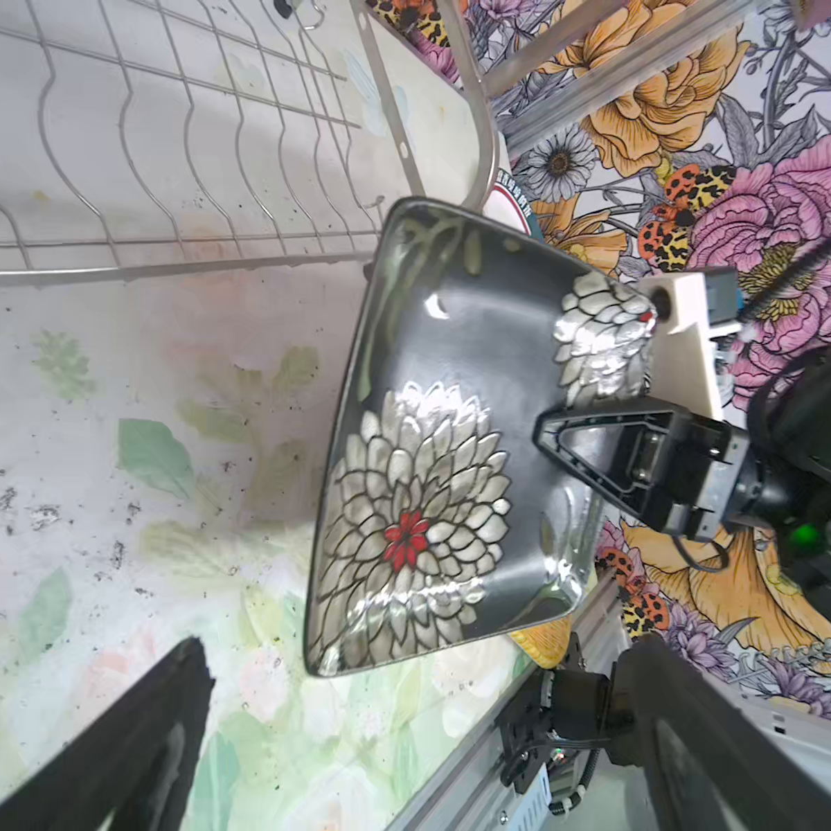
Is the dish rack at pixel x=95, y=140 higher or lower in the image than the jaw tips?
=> higher
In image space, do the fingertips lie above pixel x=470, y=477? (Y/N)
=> N
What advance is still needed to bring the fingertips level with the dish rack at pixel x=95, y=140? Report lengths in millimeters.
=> 236 mm
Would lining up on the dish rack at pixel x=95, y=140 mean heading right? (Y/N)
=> N
